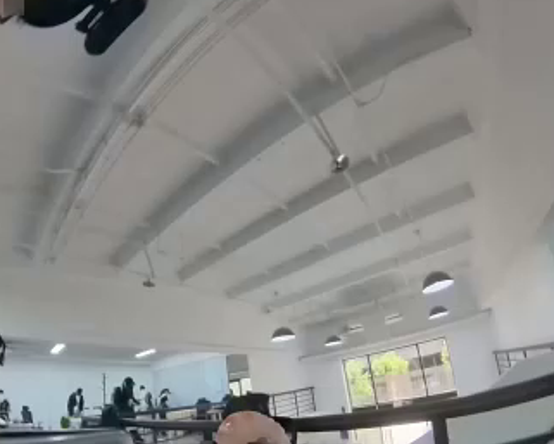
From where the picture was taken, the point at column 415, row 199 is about 14.1 ft away.
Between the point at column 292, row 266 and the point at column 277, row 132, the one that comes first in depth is the point at column 277, row 132.
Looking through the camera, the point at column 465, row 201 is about 13.4 ft away.
